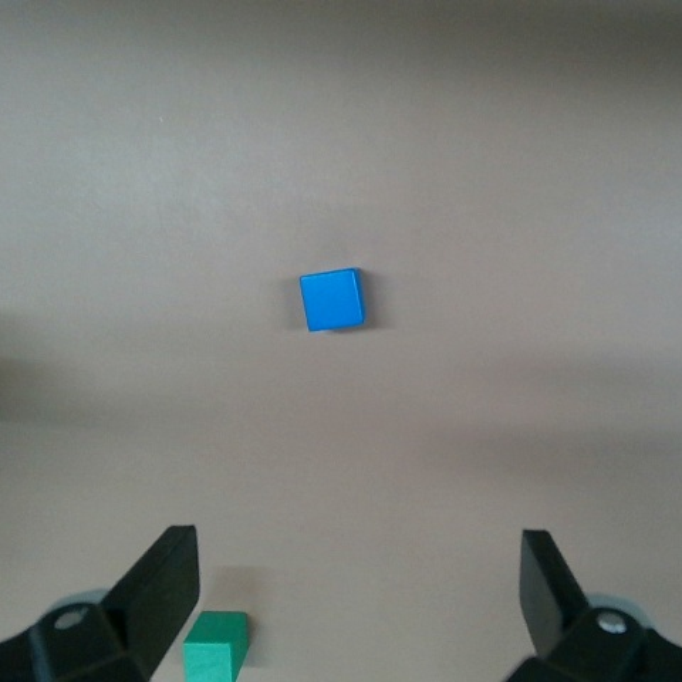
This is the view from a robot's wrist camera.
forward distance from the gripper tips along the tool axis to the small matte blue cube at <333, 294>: 32.7 centimetres
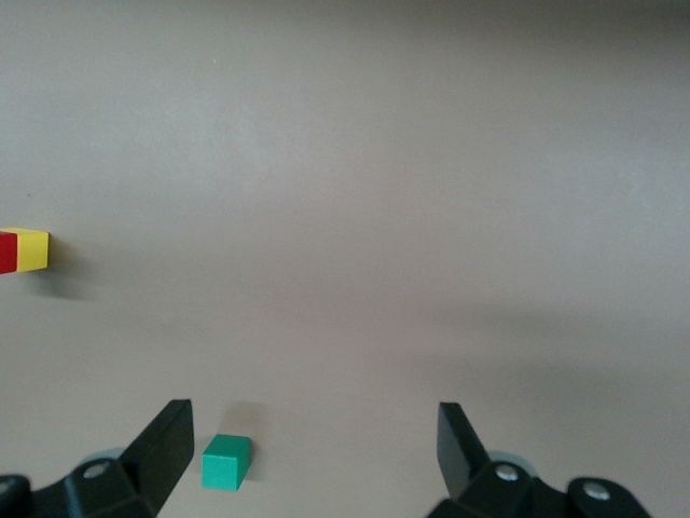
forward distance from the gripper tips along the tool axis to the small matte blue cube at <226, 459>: 34.9 centimetres
